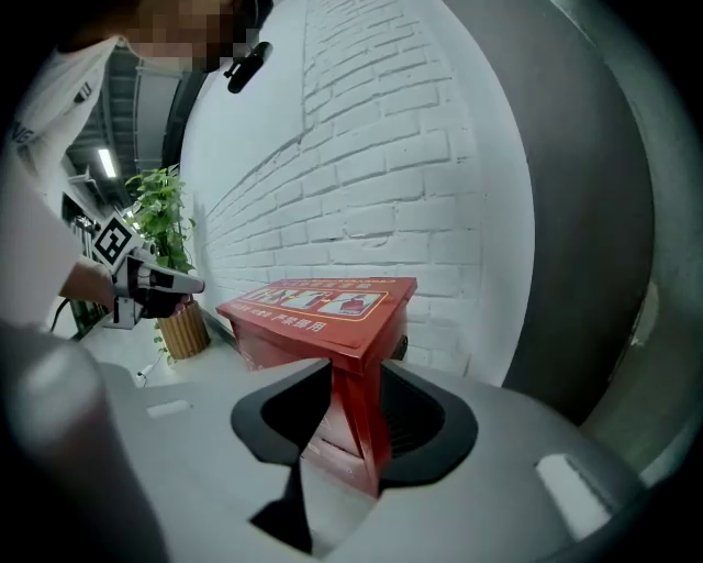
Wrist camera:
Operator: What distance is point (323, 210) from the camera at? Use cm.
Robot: I'd estimate 38.7 centimeters.
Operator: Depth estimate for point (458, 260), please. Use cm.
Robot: About 26.2 centimeters.
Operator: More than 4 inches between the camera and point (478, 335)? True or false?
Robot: true
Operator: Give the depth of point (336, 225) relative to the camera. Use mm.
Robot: Looks like 378 millimeters.
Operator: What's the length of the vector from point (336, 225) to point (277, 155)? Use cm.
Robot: Somewhere around 33.6 centimeters.
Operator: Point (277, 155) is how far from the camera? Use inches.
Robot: Roughly 16.7 inches.
